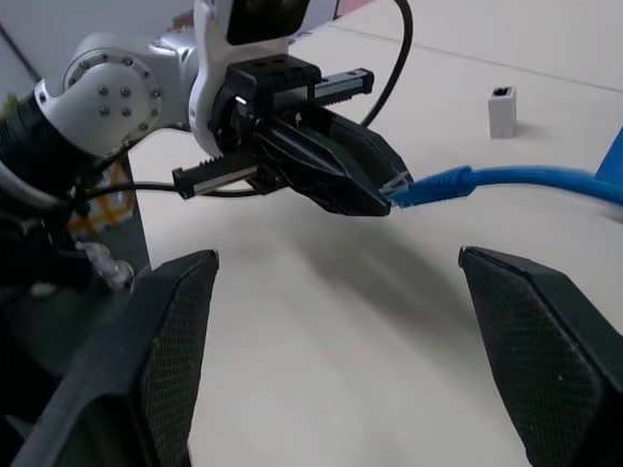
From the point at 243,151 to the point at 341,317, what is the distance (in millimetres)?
115

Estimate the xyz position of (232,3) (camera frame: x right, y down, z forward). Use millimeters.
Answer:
(-31, -91, 165)

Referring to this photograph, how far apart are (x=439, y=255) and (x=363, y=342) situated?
7.4 centimetres

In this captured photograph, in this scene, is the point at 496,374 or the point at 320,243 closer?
the point at 496,374

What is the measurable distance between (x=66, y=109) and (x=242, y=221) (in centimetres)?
15.4

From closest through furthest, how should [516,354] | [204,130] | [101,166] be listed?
1. [516,354]
2. [204,130]
3. [101,166]

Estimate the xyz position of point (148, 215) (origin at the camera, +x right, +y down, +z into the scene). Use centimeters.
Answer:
(-15.6, -1.7, 40.4)

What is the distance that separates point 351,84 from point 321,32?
1.640 feet

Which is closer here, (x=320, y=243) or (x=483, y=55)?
(x=320, y=243)

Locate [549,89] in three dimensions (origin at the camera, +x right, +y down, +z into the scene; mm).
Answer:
(199, -120, 358)

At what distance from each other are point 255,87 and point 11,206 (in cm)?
18.8

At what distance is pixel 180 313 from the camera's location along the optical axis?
0.074 meters

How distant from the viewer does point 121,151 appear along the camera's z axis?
10.52 inches

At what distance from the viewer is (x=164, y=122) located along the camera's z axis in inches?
10.22

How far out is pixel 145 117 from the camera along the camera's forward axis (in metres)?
0.249

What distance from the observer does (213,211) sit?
373 millimetres

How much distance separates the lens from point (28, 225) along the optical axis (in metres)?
0.272

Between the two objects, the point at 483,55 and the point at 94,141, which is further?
the point at 483,55

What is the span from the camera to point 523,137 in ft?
1.065

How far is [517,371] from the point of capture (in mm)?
79

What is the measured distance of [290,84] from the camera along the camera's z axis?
192mm

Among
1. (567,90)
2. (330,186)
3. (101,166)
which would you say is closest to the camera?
(330,186)

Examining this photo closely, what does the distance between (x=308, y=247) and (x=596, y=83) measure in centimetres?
26.7
